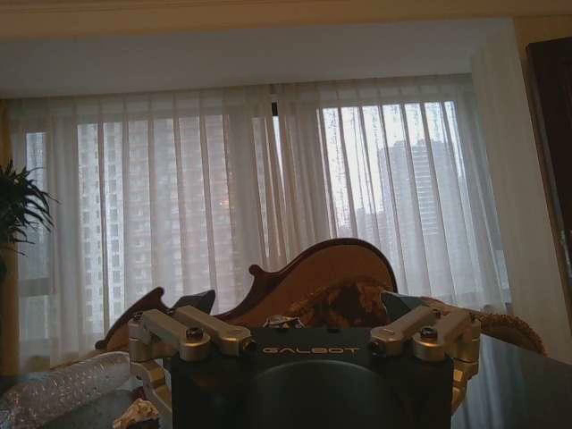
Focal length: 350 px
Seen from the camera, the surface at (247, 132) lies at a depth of two hundred seventy-six centimetres.
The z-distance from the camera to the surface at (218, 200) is two hundred sixty-six centimetres.
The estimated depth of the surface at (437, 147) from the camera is two hundred eighty-six centimetres.
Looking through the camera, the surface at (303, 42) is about two hundred seven centimetres away.
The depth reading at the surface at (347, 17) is one hundred ninety-one centimetres.
